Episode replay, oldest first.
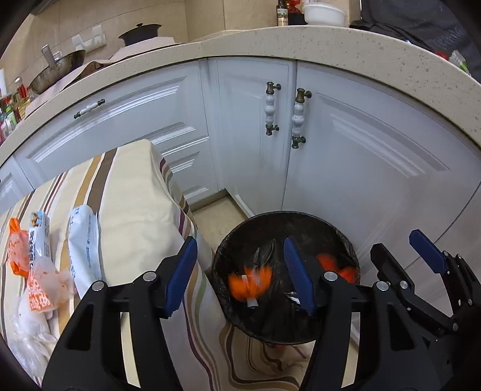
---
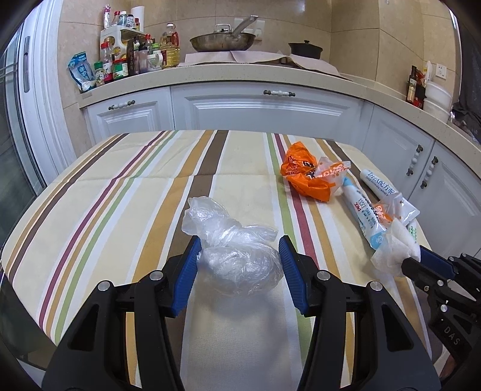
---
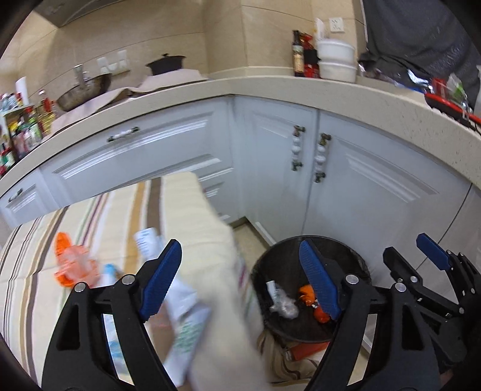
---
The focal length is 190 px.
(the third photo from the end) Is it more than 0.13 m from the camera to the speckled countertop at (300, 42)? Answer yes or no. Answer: Yes
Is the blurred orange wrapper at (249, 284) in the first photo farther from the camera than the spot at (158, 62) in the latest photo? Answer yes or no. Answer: No
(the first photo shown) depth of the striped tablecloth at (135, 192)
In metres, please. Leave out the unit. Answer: 0.201
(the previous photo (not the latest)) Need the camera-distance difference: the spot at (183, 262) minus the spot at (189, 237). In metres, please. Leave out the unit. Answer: -0.110
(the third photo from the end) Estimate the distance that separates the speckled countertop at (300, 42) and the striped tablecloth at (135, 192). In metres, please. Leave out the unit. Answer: 0.312
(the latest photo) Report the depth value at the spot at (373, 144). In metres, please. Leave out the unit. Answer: 0.257
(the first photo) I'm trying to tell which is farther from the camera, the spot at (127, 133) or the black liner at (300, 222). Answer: spot at (127, 133)
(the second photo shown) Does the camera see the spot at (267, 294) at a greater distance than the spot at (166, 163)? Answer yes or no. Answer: No
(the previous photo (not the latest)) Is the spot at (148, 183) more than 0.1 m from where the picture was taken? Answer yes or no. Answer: Yes
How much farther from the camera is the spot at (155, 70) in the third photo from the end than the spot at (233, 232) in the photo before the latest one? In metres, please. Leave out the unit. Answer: 0.322
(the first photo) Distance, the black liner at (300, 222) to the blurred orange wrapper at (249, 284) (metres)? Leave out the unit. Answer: 0.169
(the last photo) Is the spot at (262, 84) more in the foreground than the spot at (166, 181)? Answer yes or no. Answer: No
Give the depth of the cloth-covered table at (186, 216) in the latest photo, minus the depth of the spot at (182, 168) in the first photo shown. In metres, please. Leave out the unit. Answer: -0.472
